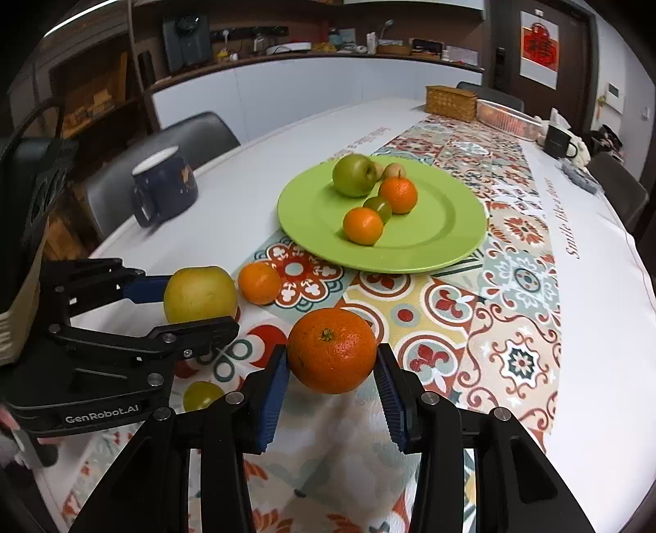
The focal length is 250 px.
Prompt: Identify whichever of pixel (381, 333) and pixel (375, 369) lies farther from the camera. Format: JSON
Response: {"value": "pixel (381, 333)"}

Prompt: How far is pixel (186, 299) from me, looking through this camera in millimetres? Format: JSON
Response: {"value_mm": 124}

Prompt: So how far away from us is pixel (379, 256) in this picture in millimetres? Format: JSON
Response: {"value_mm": 195}

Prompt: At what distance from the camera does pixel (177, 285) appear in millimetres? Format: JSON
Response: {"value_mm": 126}

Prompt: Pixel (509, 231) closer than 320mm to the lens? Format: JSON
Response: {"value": true}

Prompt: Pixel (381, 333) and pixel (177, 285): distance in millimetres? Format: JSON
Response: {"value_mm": 134}

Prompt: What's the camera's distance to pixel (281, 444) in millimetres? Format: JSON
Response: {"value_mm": 124}

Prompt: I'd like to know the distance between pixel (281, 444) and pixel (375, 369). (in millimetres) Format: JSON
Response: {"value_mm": 75}

